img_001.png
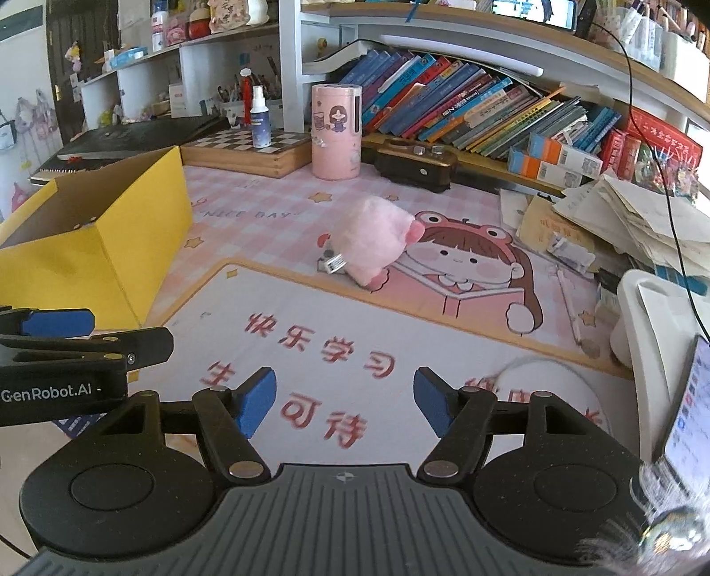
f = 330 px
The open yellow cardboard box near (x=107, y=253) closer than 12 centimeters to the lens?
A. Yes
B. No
B
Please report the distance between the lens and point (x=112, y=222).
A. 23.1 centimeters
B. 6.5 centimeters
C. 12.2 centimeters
A
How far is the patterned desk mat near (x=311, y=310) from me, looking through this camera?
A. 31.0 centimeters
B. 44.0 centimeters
A
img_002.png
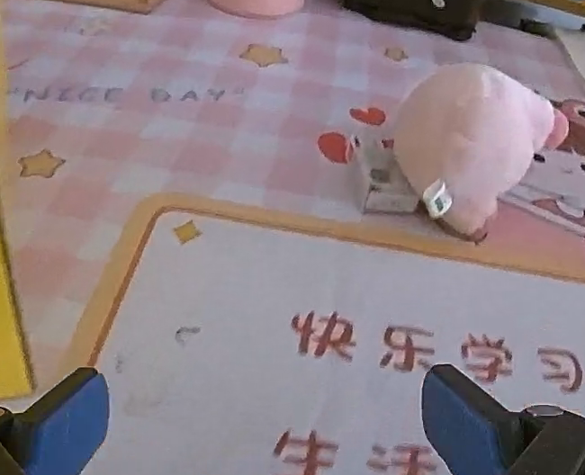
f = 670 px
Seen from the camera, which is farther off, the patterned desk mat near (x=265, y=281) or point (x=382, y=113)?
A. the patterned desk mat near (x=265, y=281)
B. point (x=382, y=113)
B
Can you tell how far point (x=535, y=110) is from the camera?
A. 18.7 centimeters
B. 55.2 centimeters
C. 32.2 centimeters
C
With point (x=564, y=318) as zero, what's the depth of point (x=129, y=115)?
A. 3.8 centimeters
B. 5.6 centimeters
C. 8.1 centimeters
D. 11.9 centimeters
C
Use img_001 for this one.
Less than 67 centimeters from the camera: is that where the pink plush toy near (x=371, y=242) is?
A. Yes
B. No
A
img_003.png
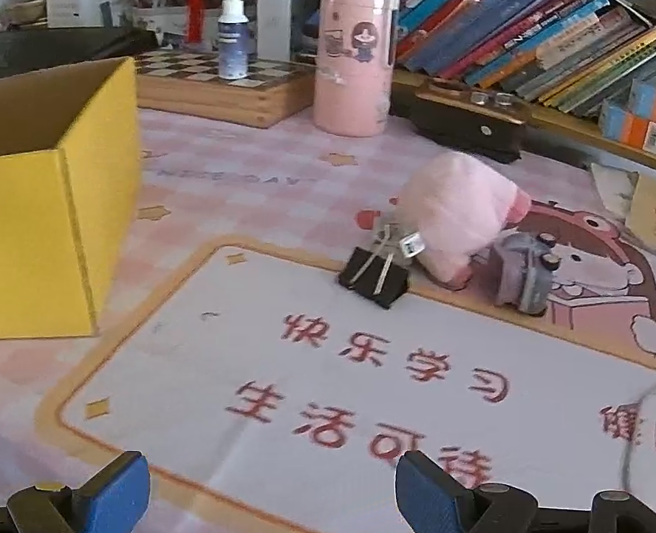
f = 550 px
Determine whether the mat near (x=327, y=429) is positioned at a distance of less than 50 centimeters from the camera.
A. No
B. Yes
B
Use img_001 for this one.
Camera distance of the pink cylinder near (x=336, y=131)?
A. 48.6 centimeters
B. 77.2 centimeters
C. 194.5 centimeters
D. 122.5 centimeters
A
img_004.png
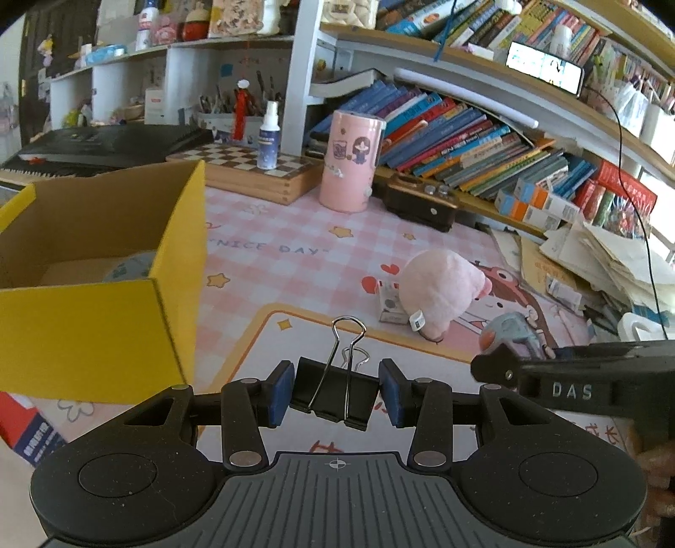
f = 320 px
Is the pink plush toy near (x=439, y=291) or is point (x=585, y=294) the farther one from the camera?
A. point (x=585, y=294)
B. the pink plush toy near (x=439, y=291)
A
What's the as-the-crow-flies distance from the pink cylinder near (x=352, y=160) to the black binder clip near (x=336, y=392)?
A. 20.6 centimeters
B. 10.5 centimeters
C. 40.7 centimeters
C
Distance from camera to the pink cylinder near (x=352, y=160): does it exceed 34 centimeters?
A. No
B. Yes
B
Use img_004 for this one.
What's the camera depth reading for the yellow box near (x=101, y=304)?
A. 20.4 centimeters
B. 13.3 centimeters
B
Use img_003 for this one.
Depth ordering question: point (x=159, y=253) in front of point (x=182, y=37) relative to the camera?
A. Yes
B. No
A
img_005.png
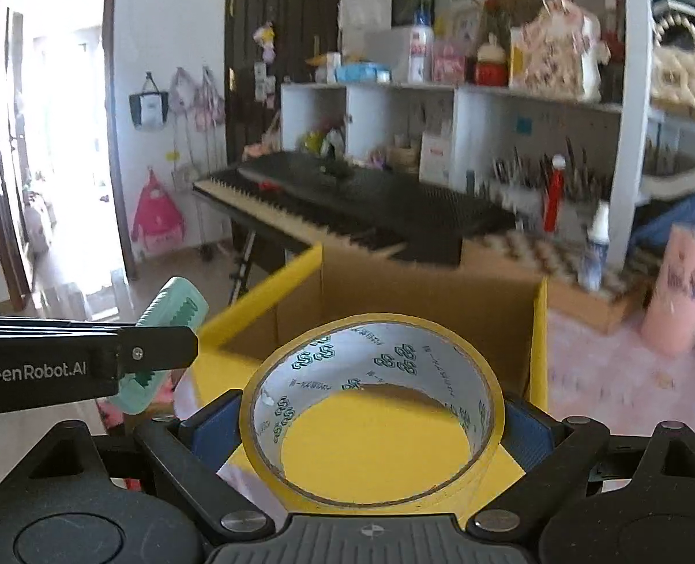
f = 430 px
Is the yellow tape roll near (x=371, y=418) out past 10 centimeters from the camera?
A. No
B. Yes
B
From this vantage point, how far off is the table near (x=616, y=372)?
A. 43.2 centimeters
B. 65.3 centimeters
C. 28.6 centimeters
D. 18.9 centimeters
A
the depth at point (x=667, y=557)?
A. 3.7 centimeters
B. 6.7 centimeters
A
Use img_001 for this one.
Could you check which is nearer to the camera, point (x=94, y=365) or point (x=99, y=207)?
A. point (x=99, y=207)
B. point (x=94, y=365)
B
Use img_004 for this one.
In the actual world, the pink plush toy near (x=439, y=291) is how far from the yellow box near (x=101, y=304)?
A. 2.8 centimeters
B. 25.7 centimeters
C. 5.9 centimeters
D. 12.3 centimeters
B
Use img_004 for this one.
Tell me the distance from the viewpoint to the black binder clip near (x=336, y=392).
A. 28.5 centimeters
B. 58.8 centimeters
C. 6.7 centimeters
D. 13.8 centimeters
D
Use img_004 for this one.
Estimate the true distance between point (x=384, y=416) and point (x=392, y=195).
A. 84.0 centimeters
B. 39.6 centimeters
B
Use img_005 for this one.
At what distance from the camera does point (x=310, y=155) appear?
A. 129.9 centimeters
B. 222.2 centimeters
A
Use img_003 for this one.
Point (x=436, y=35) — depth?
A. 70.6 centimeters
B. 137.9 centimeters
A
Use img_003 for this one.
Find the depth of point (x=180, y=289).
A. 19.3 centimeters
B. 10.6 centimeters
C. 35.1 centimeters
C
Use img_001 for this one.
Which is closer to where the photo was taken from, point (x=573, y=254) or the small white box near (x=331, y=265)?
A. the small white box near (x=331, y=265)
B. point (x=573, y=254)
A
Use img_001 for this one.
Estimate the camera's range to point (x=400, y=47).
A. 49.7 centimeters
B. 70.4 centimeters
A
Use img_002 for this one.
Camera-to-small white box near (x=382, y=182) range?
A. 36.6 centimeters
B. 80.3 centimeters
A
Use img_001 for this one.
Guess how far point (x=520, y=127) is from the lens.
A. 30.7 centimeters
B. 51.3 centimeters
B
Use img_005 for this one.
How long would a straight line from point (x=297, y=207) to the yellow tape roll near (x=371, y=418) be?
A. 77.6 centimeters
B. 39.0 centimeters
A
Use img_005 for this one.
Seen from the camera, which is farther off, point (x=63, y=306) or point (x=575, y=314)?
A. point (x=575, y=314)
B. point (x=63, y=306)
B
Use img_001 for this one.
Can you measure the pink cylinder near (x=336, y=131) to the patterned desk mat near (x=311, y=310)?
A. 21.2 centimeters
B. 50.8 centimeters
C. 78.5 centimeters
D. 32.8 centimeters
D
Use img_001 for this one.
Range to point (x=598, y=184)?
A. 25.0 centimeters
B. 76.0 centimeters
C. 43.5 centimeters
C
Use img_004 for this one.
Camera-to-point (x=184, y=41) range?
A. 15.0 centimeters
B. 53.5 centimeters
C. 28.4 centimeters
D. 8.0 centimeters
B
